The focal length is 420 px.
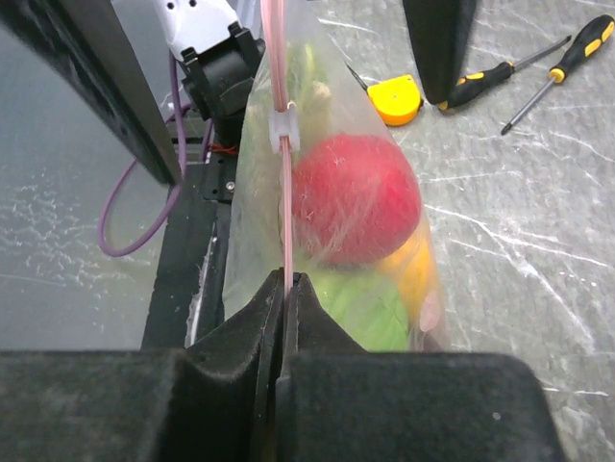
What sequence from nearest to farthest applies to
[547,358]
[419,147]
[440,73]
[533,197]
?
[440,73]
[547,358]
[533,197]
[419,147]

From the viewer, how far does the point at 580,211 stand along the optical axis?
436 millimetres

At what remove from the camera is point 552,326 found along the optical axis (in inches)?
15.59

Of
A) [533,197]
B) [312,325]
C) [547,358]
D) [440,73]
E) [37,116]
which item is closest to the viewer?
[312,325]

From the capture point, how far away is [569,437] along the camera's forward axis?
1.183 ft

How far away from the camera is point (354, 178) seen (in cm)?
21.0

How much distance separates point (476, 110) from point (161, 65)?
1.372 feet

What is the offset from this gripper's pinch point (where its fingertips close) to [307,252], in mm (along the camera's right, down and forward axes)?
(6, -8, 49)

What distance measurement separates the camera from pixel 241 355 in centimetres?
7.7

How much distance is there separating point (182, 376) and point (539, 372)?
42.9 cm

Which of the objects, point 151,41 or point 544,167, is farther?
point 151,41

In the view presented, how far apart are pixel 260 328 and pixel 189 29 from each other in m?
0.340

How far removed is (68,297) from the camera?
45.6 centimetres

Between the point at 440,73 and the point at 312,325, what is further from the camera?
the point at 440,73

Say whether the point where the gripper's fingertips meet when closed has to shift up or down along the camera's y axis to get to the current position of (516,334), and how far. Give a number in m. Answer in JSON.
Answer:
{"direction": "down", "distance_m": 0.081}

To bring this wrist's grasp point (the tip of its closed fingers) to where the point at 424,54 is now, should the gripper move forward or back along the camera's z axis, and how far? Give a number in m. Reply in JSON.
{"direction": "back", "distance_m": 0.030}

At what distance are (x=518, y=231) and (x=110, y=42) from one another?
0.433m

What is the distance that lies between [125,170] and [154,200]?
6.0 centimetres

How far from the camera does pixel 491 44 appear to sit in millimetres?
530

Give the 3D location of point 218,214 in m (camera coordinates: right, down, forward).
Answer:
(-0.101, -0.019, 0.472)

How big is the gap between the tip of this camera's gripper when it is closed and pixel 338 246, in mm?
63

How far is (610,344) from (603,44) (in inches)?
14.53

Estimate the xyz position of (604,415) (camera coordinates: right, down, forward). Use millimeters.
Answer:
(261, 161, 364)

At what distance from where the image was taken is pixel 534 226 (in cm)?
43.5

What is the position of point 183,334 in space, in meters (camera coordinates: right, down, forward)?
(-0.127, 0.106, 0.426)

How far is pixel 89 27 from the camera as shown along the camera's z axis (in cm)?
8.7

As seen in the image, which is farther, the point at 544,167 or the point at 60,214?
the point at 60,214
